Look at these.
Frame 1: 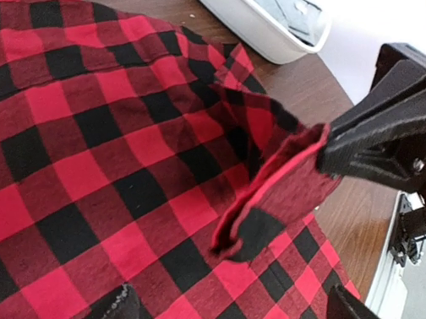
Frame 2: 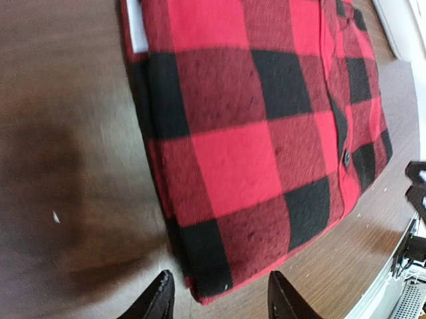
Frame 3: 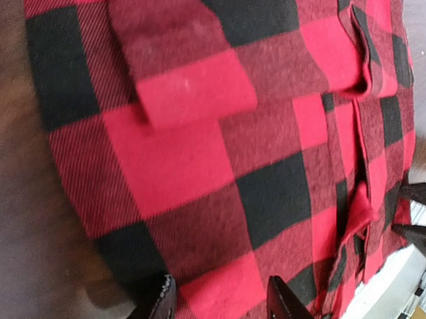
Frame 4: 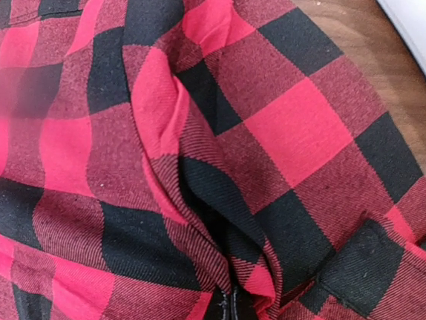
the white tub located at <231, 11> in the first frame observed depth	16.4 inches
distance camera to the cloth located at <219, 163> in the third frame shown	3.6 inches
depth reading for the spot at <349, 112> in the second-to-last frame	4.8 inches
